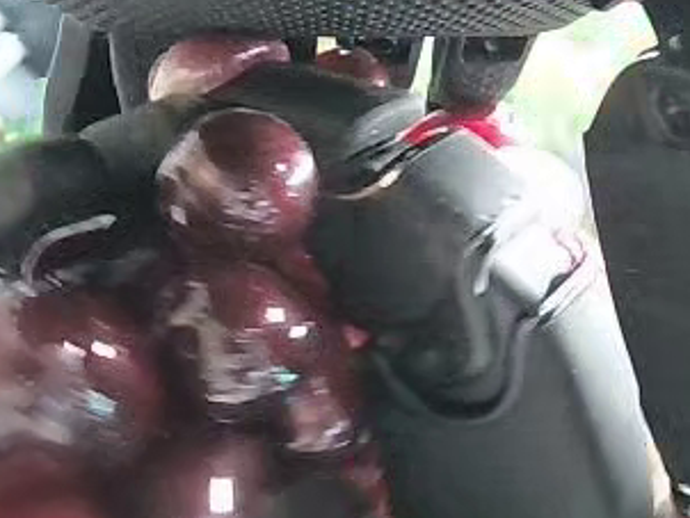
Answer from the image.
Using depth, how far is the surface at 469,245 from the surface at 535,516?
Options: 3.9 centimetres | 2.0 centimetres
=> 3.9 centimetres
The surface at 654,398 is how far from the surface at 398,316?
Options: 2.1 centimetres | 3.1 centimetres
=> 3.1 centimetres
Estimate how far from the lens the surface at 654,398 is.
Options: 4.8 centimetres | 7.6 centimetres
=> 7.6 centimetres
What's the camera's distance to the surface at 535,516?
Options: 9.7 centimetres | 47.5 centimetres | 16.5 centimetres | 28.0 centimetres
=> 9.7 centimetres
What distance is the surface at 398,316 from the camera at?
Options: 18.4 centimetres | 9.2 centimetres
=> 9.2 centimetres
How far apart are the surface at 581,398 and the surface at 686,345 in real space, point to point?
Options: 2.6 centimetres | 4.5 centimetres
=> 2.6 centimetres
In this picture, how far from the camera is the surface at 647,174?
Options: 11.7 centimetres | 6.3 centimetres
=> 6.3 centimetres
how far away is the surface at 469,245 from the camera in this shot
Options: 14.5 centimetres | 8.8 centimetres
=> 8.8 centimetres
